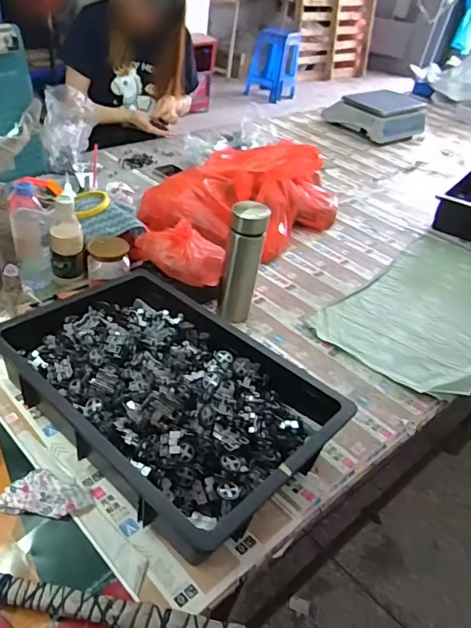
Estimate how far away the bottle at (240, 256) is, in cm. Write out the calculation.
Opposite edges: (253, 201), (232, 323)
Real span ~ 21.5 cm
Span in the image = sqrt((253 - 232)**2 + (323 - 201)**2) = 124 px
Focal length ~ 490 px
Distance from the camera = focal length * real span / span in the image = 490 * 21.5 / 124 = 85.0 cm
